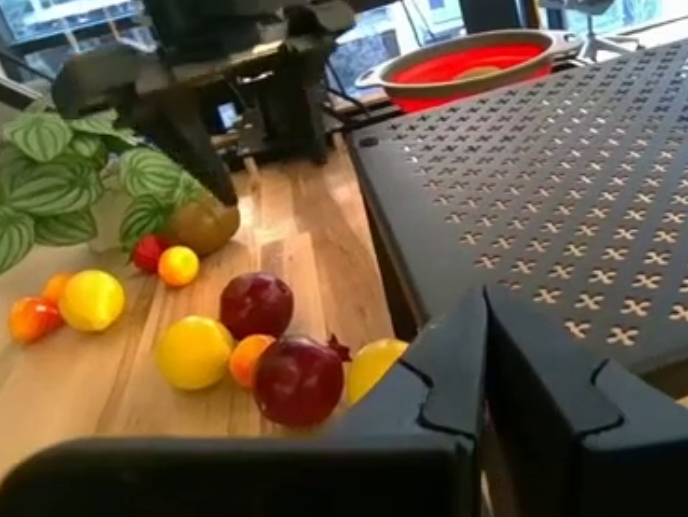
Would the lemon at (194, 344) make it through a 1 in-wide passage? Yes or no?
No.
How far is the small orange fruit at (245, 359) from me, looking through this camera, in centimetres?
35.5 cm.
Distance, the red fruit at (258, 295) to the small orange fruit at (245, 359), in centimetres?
5.3 cm.
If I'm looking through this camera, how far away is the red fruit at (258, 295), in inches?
15.7 in.
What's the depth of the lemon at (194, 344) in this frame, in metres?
0.365 m.
